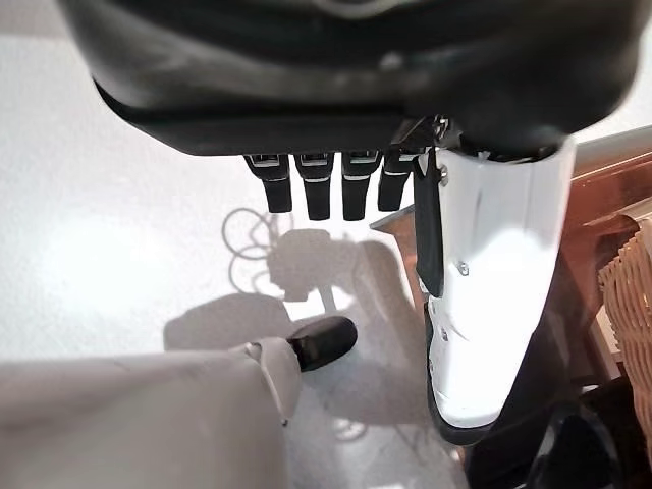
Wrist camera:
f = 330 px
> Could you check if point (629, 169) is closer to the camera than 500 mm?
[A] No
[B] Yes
B
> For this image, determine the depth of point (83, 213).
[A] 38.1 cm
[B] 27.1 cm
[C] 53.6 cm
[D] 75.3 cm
C
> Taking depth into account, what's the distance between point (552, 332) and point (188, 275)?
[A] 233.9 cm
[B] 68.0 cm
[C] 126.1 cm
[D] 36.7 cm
B
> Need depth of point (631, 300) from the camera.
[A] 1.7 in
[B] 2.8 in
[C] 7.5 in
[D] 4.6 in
C
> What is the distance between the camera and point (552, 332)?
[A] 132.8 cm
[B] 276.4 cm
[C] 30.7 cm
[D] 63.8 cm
D
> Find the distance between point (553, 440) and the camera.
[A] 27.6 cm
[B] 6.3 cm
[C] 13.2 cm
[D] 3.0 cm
A
